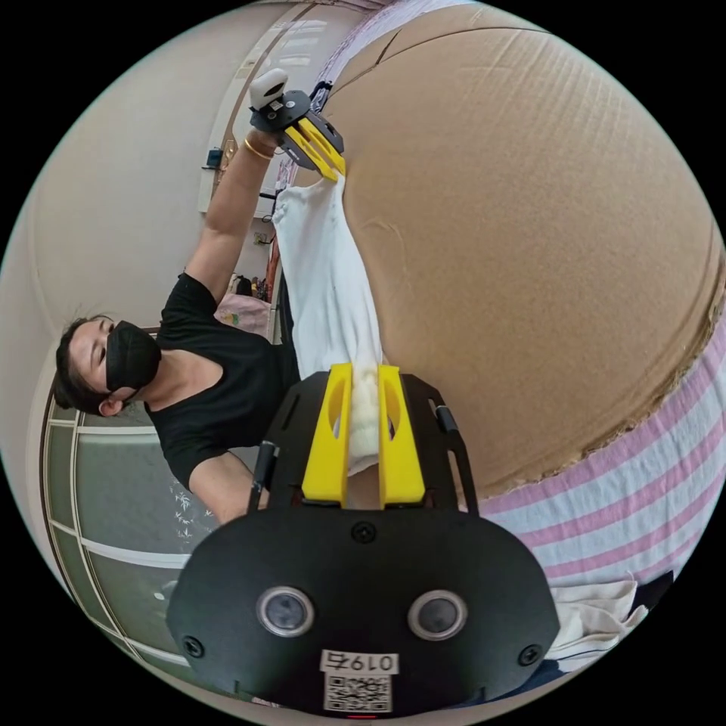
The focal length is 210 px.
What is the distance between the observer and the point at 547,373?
0.334ft

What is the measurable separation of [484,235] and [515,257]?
0.033 m

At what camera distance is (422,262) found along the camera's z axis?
188 millimetres

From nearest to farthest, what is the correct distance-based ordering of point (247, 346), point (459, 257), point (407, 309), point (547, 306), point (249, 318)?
point (547, 306)
point (459, 257)
point (407, 309)
point (247, 346)
point (249, 318)

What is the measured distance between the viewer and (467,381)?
6.14 inches

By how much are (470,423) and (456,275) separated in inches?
4.78

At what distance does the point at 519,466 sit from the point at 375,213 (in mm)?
326

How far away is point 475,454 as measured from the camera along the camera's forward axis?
0.148 m

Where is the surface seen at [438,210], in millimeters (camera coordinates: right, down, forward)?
(73, -151, 161)

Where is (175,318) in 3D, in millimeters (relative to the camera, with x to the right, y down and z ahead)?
(-522, -146, 449)

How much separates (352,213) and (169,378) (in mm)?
569

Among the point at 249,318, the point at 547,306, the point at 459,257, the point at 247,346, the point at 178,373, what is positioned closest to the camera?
the point at 547,306

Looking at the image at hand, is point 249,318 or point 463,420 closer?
point 463,420

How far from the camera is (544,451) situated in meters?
0.102

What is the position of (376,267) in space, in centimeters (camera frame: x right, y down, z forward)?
(2.0, -13.1, 25.3)

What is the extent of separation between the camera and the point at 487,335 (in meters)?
0.139

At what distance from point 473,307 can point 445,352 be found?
0.045m

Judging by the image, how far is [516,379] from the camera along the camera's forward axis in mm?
121

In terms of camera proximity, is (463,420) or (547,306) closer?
(547,306)

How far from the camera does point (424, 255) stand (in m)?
0.184

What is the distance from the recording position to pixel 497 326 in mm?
131

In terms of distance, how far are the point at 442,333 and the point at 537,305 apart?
0.083 metres

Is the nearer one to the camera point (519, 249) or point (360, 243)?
point (519, 249)
